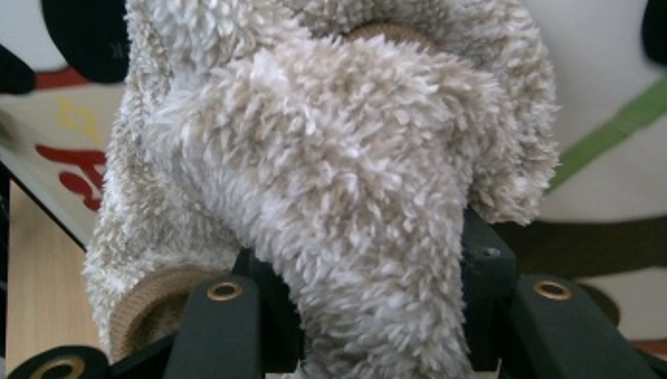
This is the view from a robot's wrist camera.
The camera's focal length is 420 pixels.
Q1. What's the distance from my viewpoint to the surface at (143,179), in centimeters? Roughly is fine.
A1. 10

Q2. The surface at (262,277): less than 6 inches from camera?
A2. yes

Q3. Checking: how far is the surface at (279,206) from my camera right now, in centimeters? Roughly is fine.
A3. 7

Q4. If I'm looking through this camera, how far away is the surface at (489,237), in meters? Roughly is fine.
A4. 0.08

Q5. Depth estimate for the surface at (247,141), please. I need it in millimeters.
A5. 76

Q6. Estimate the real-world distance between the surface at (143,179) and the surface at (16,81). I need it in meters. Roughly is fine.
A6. 0.10

